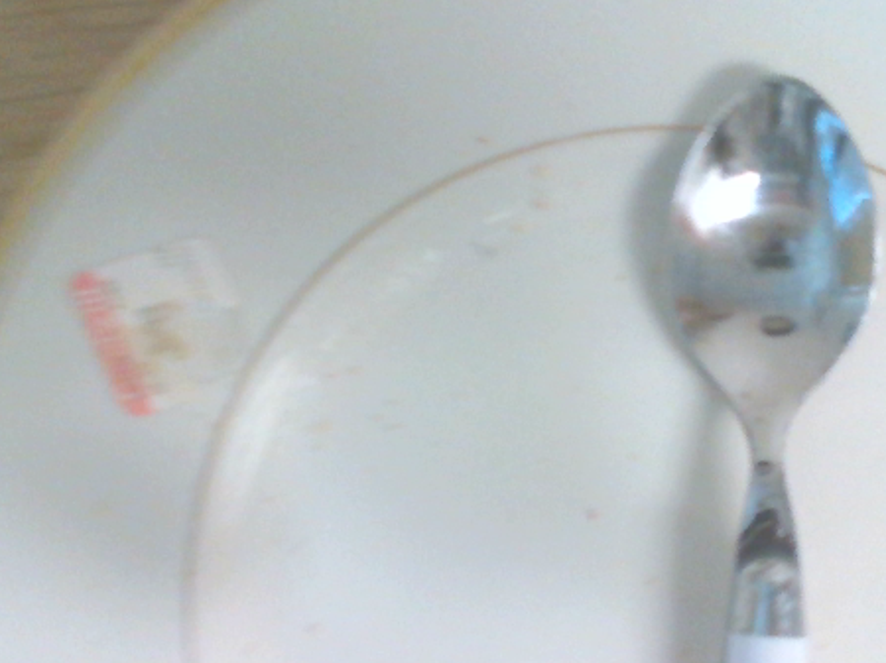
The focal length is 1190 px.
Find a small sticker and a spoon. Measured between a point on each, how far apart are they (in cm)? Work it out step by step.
Small sticker: at (162, 329), depth: about 21.8 cm
Spoon: at (770, 329), depth: about 21.4 cm
Offset in the image plane: about 11.0 cm
Depth offset = 21.8 - 21.4 = 0.4 cm
Straight-line distance = sqrt(offset in the image plane^2 + depth offset^2) = sqrt(11.0^2 + 0.4^2) = 11.0 cm
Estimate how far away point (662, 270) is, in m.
0.219
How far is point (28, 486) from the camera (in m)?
0.212
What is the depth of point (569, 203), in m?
0.220
